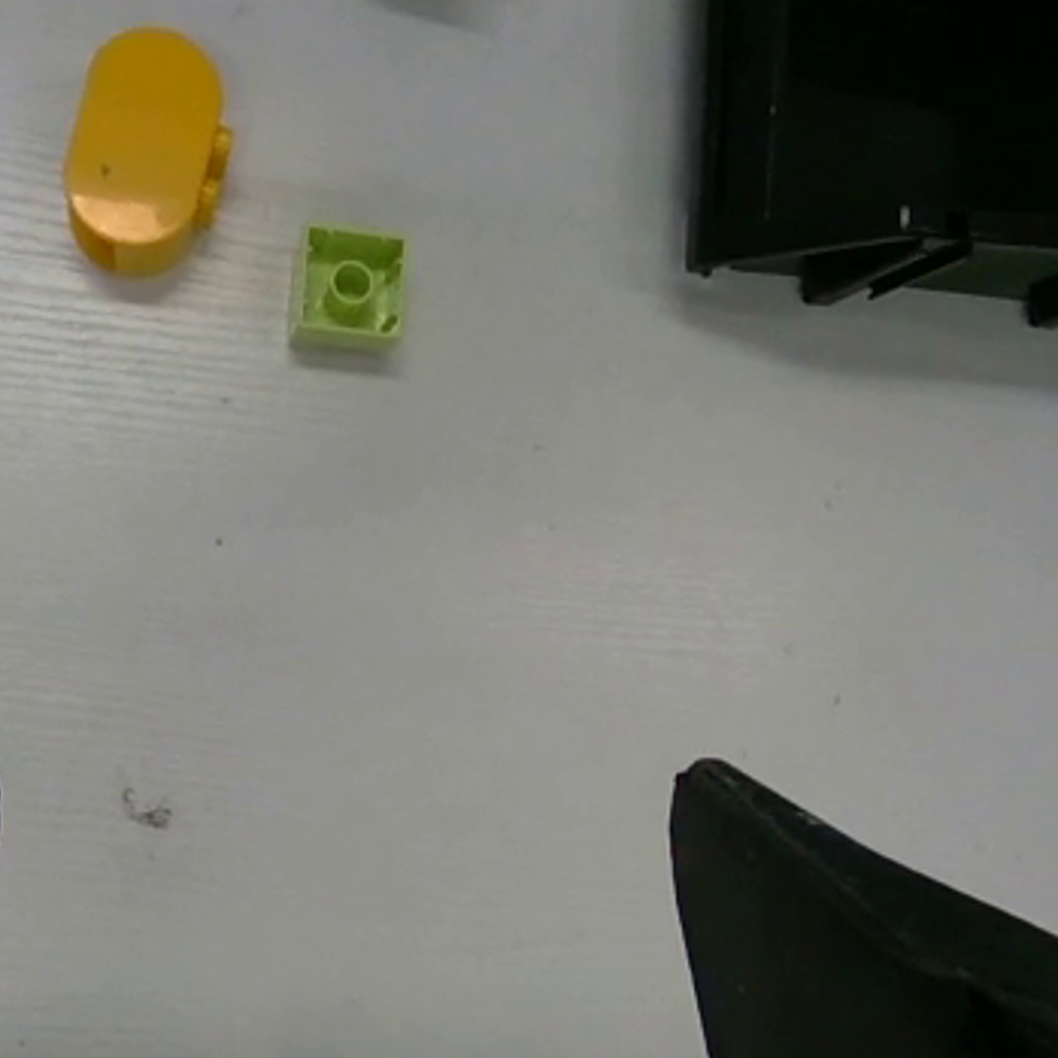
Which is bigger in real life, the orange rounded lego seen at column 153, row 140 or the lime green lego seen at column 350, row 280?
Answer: orange rounded lego
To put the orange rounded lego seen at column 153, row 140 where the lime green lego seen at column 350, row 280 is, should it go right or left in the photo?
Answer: right
